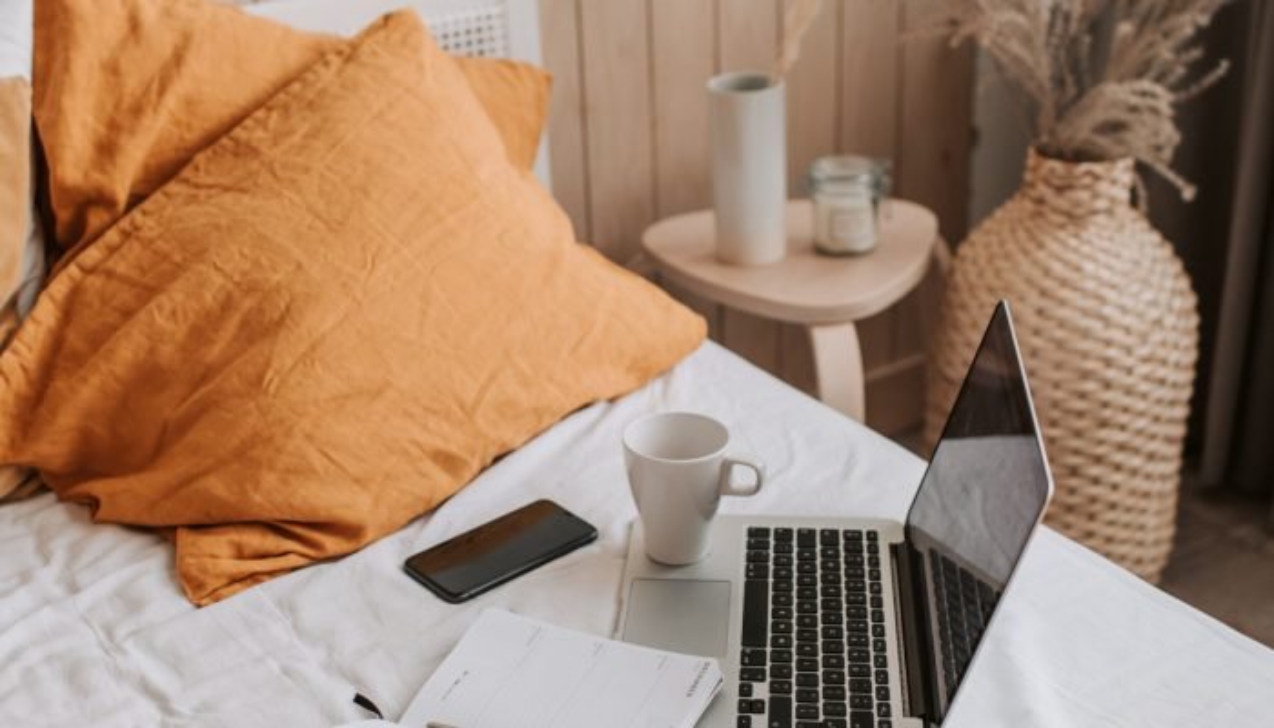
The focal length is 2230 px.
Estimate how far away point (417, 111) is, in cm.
185.1
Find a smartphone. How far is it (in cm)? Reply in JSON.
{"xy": [499, 550], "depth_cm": 166.3}
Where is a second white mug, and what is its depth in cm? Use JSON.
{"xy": [681, 481], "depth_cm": 160.8}
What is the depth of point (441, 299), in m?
1.784
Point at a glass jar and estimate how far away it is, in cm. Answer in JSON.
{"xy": [847, 202], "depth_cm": 216.8}
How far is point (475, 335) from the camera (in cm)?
179.0
